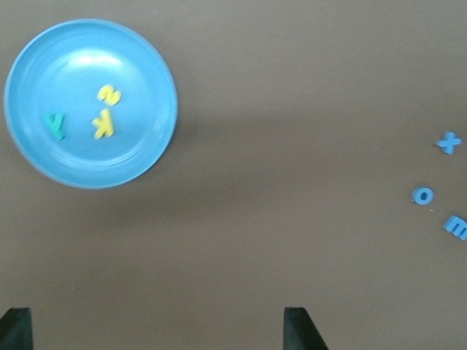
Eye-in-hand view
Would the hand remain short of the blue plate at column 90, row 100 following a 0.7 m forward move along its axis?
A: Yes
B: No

B

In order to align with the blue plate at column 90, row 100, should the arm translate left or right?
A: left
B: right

A

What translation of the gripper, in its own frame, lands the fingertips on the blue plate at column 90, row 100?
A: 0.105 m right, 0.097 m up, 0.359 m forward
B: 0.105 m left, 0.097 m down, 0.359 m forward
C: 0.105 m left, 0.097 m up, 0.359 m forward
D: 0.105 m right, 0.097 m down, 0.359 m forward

C

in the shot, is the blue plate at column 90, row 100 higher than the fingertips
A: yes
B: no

A

